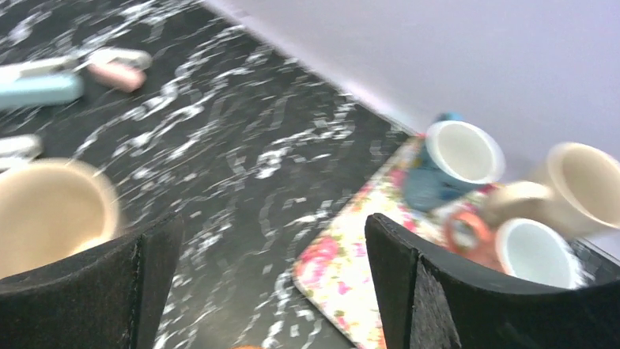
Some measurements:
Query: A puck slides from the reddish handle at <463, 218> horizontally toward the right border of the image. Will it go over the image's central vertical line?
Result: no
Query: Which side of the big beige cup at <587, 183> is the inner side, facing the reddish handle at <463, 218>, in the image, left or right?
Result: left
